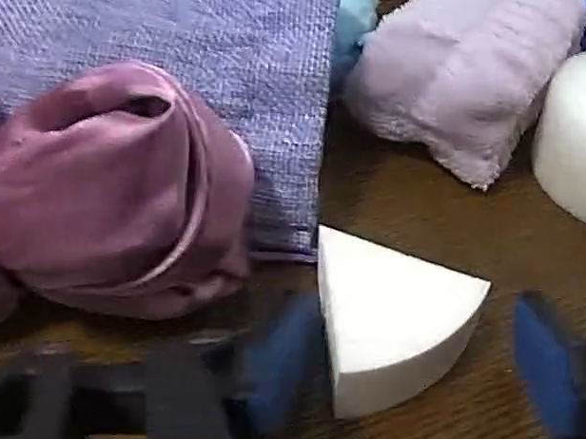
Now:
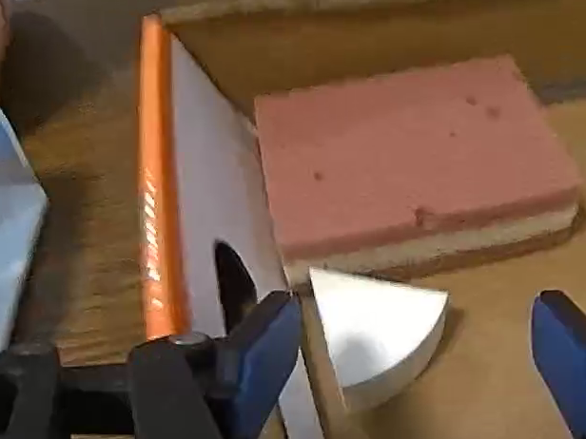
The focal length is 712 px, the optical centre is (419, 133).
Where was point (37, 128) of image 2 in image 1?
out of view
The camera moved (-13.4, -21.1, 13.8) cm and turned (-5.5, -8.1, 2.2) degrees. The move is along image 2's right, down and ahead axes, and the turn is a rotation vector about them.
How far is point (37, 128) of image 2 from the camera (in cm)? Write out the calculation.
Same point in image 1: out of view, so can't triangulate
Estimated depth ≈ 28.6 cm
